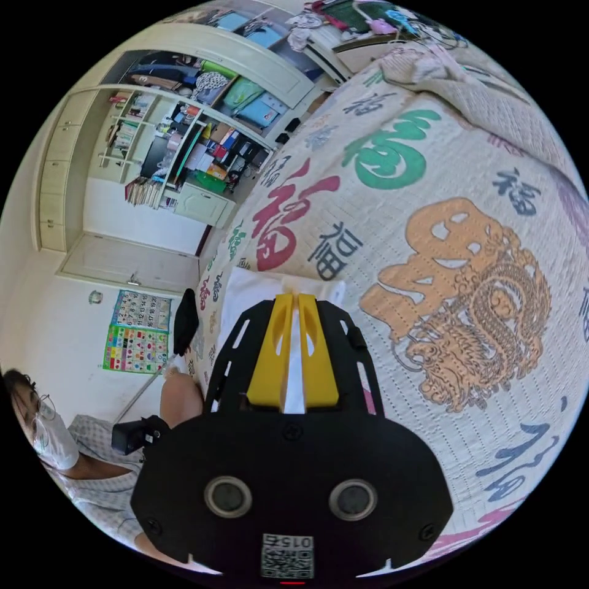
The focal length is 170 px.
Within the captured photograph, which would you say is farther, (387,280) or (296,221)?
(296,221)

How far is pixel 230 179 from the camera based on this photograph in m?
2.022

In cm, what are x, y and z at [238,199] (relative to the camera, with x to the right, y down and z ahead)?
(-72.6, -125.5, 190.0)

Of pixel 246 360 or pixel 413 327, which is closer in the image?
pixel 246 360

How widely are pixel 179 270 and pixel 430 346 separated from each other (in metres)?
3.102

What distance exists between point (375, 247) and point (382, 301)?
2.53 inches

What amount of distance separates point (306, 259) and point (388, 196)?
0.145 m

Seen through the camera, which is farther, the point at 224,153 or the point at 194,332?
the point at 224,153

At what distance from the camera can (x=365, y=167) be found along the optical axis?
19.6 cm

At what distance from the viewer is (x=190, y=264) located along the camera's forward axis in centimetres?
268.7

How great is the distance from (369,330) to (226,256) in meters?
0.492

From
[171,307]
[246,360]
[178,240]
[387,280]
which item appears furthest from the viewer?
[178,240]

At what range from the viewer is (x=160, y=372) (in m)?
1.380

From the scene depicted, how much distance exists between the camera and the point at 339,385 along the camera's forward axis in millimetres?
63

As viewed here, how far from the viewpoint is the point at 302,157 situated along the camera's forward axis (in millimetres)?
318

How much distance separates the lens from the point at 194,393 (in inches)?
20.22

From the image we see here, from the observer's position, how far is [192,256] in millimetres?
2821

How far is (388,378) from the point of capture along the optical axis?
0.149 meters

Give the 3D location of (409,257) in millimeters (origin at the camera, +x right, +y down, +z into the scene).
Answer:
(119, -43, 155)

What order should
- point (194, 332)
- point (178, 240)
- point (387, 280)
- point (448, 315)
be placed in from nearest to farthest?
point (448, 315) → point (387, 280) → point (194, 332) → point (178, 240)

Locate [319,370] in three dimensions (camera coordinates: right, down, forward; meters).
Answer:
(0.010, 0.030, 0.069)

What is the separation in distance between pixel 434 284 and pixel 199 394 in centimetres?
75.4

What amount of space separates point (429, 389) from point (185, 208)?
240.5 cm
